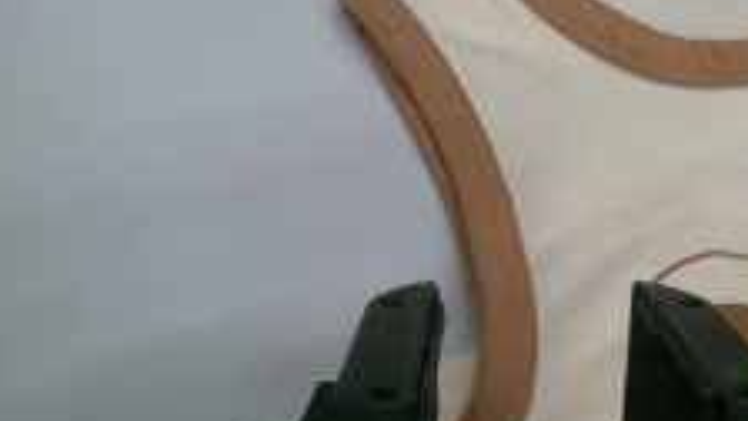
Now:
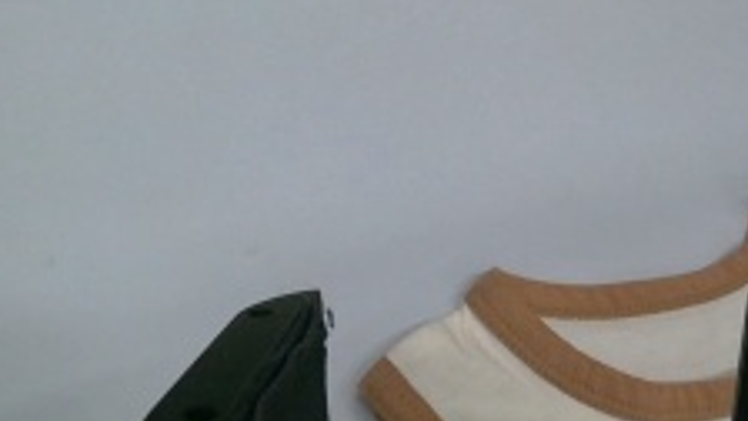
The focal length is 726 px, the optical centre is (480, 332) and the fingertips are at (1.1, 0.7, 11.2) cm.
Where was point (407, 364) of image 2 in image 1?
out of view
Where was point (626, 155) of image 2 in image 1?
out of view
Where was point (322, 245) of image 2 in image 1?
out of view
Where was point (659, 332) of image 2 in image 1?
out of view
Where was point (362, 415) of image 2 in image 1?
[337, 16]
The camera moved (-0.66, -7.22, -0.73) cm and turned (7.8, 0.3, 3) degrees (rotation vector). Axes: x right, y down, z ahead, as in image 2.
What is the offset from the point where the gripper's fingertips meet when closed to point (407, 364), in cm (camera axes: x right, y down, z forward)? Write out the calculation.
Same point in image 1: out of view, so can't triangulate
Depth ≈ 20.4 cm
Right of the camera = (x - centre x) · depth / focal length = (407 - 480) · 20.4 / 726 = -2.1 cm
Down from the camera = (y - centre y) · depth / focal length = (364 - 332) · 20.4 / 726 = 0.9 cm
From the fingertips = (right, down, depth) - fingertips = (-2.1, 0.9, 20.4) - (1.1, 0.7, 11.2) = (-3.2, 0.2, 9.2) cm
If I closed now, would that point be between the fingertips? no
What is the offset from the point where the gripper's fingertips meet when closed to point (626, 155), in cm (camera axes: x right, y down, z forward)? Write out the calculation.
Same point in image 1: out of view, so can't triangulate
Depth ≈ 25.7 cm
Right of the camera = (x - centre x) · depth / focal length = (626 - 480) · 25.7 / 726 = 5.2 cm
Down from the camera = (y - centre y) · depth / focal length = (155 - 332) · 25.7 / 726 = -6.3 cm
From the fingertips = (right, down, depth) - fingertips = (5.2, -6.3, 25.7) - (1.1, 0.7, 11.2) = (4.1, -7.0, 14.5) cm
If I closed now, would that point be between the fingertips? no
